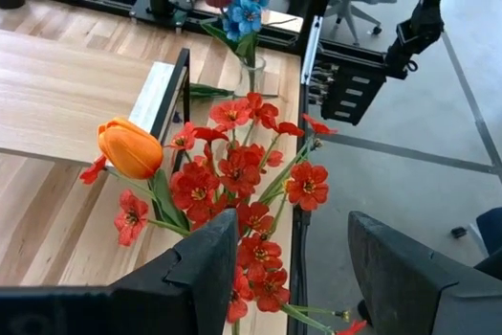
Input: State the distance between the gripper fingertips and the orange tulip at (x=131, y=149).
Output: 0.133 meters, roughly.
